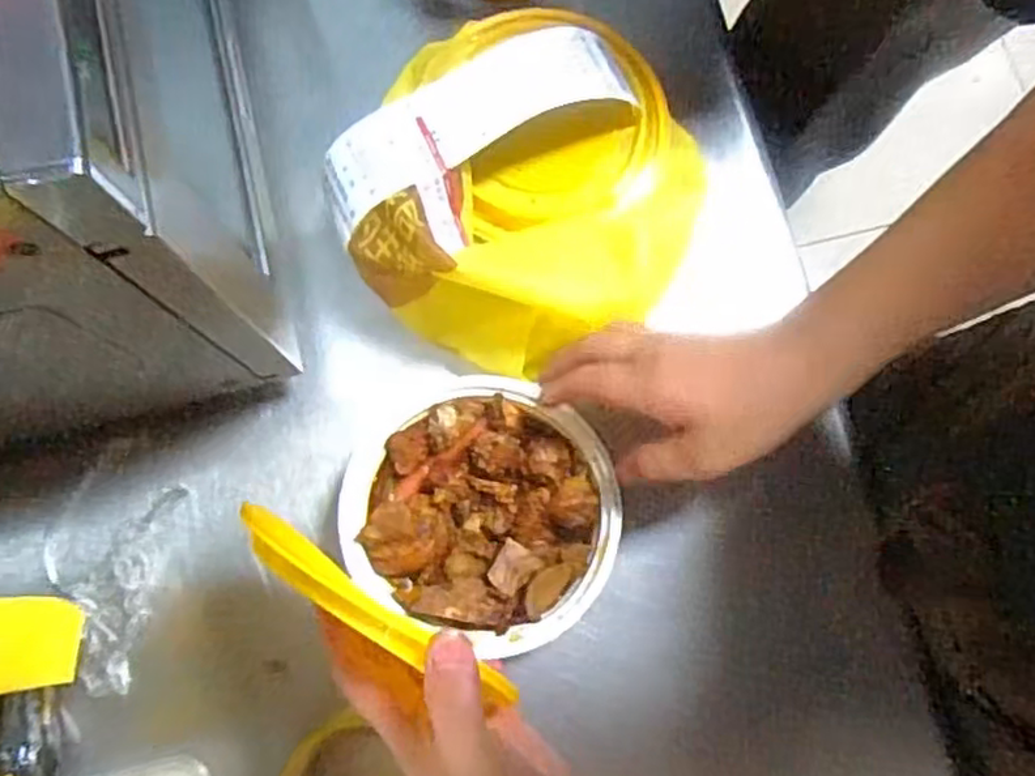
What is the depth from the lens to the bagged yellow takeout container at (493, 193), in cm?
54.3
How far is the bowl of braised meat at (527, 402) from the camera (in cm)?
54.9
